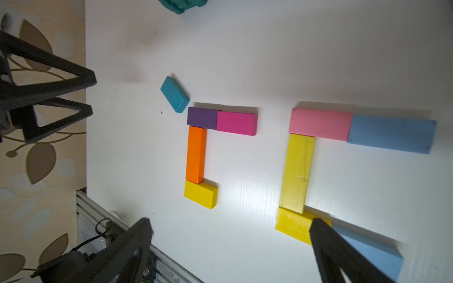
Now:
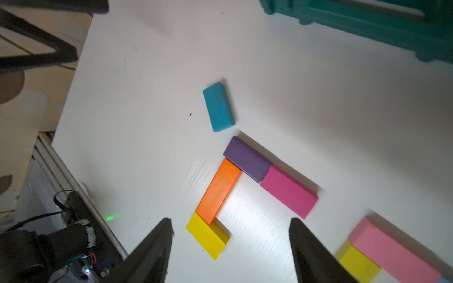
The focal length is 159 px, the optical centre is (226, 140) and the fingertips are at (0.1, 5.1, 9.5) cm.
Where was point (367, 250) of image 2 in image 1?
[301, 129]
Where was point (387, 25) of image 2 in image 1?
out of view
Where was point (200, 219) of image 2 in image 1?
[191, 183]
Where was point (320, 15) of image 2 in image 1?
out of view
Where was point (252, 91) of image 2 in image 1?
[191, 70]
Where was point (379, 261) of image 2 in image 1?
[311, 133]
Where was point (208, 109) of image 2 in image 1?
[168, 100]
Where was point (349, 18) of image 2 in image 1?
out of view
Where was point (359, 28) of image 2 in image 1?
out of view
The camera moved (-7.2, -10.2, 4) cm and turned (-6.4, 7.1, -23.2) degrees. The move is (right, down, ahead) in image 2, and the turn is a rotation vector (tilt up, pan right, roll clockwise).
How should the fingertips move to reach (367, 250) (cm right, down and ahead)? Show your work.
Same point in image 1: (301, 129)
Lens distortion: small
With the camera's turn undone = (301, 129) rotated by (6.4, -7.1, 23.2) degrees = (281, 138)
Parallax in y = 138 - 250 = -112 px
Pixels from centre = 138 - 140 = -2 px
Depth = (focal length * move down - pixels from centre * move ahead) / parallax = (159 * (-10.2) - (-2) * 4) / (-112) = (-1621.8 - (-8)) / (-112) = -1613.8 / (-112) = 14.4 cm
Right of the camera: about 12.8 cm
Down from the camera: about 9.3 cm
From the fingertips = (right, down, depth) - fingertips = (12.8, 9.3, 14.4) - (0.1, 5.1, 9.5) = (12.7, 4.2, 4.9) cm
Between the fingers? no
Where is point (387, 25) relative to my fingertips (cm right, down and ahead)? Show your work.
Same point in image 1: out of view, so can't triangulate
Depth by eye: about 12.7 cm
Right of the camera: about 12.9 cm
Down from the camera: about -8.6 cm
From the fingertips = (right, down, depth) - fingertips = (12.9, -8.6, 12.7) - (0.1, 5.1, 9.5) = (12.8, -13.7, 3.2) cm
Between the fingers? no
